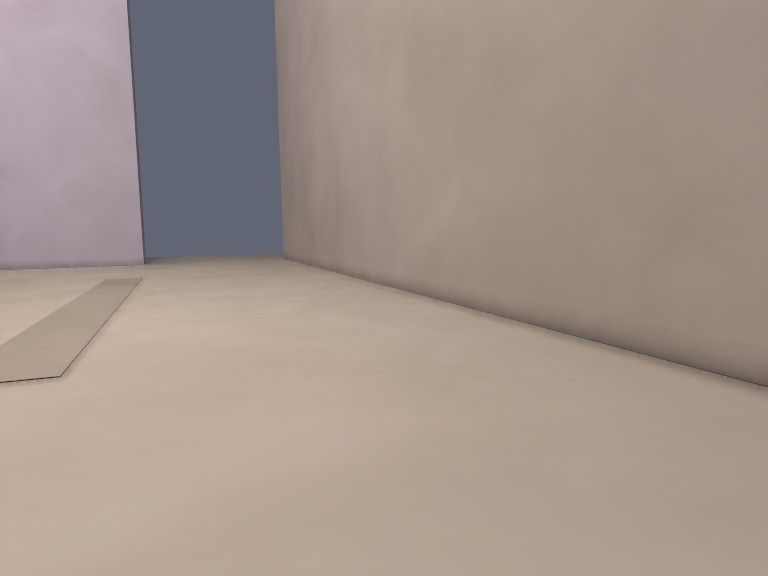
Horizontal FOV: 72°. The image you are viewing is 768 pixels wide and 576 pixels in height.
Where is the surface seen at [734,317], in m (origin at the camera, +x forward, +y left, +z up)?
(0.562, -0.370, -0.031)

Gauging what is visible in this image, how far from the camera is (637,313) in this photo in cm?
68.2

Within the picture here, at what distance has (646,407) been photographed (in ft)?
1.579

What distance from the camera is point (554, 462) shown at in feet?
1.221

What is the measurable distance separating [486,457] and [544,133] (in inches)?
23.98

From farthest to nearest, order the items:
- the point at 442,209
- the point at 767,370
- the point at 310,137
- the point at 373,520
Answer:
the point at 310,137 → the point at 442,209 → the point at 767,370 → the point at 373,520

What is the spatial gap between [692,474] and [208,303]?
3.483 feet

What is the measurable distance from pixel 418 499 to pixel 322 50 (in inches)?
79.72

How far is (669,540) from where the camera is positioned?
0.278 metres

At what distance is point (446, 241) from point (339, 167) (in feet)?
2.846

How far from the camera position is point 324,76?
203.4cm

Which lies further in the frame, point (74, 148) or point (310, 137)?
point (74, 148)

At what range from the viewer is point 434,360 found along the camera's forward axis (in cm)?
66.3

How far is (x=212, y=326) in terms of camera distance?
0.923 m

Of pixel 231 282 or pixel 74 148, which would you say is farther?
pixel 74 148

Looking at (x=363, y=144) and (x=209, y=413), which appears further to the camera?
(x=363, y=144)

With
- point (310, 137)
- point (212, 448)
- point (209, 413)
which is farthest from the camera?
point (310, 137)

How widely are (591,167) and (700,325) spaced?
26.5cm

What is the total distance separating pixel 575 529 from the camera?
290 mm

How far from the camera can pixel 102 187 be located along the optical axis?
258.5cm

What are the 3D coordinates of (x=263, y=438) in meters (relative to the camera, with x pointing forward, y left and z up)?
(0.423, 0.096, -0.120)

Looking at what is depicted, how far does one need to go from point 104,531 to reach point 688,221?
0.628 m

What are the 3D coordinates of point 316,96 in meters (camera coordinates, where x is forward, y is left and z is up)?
(2.165, 0.275, 0.780)
